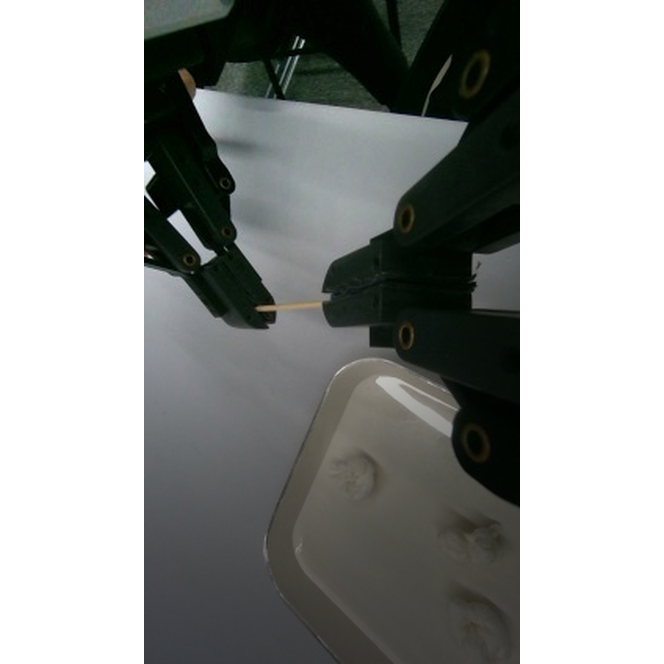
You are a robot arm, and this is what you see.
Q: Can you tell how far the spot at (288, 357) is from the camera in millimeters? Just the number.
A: 226
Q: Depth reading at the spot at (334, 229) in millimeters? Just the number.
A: 216
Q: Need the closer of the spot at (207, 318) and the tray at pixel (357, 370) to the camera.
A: tray at pixel (357, 370)
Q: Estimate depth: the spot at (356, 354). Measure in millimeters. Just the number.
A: 201
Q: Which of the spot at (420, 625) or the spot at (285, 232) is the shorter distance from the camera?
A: spot at (420, 625)
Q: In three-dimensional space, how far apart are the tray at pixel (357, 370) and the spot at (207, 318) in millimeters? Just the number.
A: 142
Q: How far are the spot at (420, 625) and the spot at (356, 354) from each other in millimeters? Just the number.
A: 141
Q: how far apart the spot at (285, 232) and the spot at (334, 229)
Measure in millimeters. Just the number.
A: 39
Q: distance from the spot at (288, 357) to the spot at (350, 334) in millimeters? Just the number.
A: 47
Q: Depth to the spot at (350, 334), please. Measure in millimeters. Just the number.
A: 205
